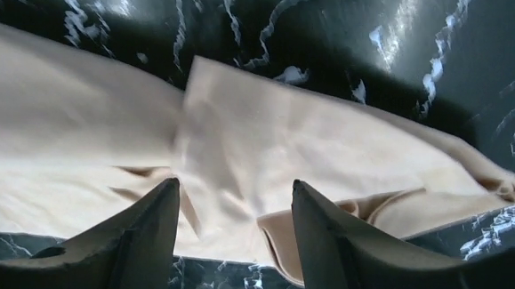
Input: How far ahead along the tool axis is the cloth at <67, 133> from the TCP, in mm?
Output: 34 millimetres
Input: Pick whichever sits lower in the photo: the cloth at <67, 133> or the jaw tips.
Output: the jaw tips
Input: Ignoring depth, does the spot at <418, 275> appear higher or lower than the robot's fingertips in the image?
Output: lower
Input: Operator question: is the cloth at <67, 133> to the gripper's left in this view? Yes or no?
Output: yes
